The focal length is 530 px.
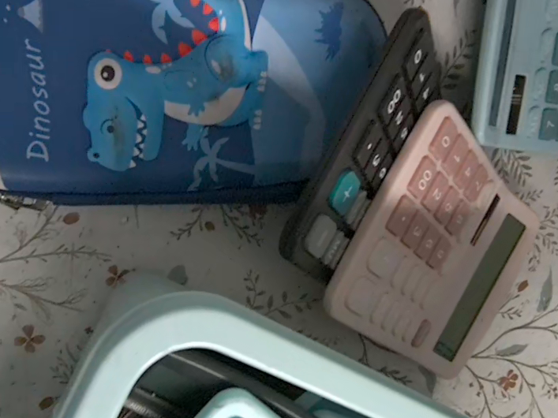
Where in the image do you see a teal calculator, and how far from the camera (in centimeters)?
(548, 39), 34.3 centimeters

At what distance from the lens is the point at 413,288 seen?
1.019 ft

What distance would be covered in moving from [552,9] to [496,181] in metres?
0.103

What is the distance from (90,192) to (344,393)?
143 mm

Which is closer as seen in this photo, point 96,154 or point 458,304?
point 96,154

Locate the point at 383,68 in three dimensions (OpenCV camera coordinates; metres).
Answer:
(0.043, -0.055, 0.232)

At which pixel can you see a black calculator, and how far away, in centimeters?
[376,143], 24.8 centimeters

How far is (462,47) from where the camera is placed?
34.9cm

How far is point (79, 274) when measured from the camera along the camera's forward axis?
0.903ft

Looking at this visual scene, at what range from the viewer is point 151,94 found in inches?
9.45

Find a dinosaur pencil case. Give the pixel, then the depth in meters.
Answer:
[139, 77], 0.237 meters

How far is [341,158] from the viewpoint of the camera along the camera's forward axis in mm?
230

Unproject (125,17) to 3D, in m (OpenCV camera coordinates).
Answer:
(-0.069, -0.079, 0.234)

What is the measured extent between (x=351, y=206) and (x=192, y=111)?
86mm

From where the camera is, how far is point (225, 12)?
24.6 centimetres

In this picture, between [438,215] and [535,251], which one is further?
[535,251]

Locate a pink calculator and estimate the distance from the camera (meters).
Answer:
(434, 241), 0.308 meters

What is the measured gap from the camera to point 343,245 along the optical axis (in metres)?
0.269

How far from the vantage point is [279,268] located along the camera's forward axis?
0.323 meters

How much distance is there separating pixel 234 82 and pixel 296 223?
0.072 meters

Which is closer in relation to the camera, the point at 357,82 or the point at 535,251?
the point at 357,82
